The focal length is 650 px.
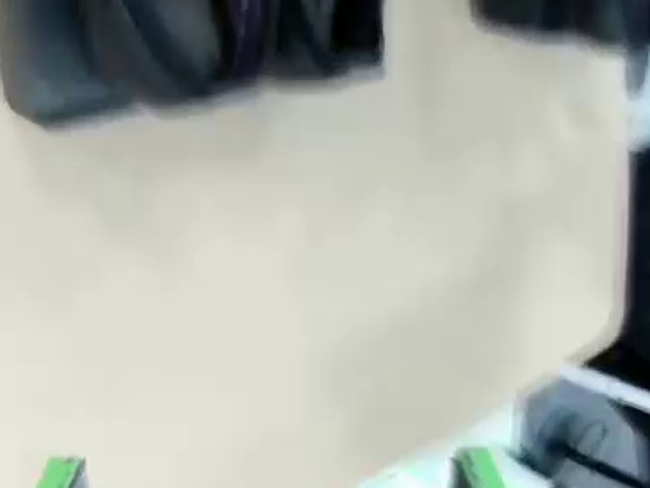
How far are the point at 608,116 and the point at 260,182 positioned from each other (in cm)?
51.1

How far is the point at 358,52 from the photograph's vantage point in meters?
0.323

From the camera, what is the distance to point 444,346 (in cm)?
61.8

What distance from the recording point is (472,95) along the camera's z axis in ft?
1.930

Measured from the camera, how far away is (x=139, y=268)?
414 millimetres

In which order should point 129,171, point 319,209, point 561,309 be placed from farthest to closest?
point 561,309 → point 319,209 → point 129,171

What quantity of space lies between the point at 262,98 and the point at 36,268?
0.643 feet

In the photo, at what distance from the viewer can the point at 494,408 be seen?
0.691 metres

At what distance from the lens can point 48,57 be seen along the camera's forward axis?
0.955ft

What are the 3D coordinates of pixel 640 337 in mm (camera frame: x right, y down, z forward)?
(1005, 279, 1872)

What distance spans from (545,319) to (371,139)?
1.146 feet

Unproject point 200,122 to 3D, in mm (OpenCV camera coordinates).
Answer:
(-83, -83, 425)

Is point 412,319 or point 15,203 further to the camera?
point 412,319

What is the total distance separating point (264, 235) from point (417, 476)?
0.515 m

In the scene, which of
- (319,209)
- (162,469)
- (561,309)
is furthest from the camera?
(561,309)

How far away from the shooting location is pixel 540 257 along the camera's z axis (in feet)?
2.300

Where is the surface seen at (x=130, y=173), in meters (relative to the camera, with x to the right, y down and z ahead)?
(-0.124, -0.046, 0.400)

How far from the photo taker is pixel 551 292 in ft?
2.382

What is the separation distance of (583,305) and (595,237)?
0.087 meters

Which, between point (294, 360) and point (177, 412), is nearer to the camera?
point (177, 412)

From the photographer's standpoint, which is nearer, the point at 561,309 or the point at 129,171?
the point at 129,171

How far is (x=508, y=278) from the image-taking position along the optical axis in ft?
2.188

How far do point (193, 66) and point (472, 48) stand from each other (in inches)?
14.99
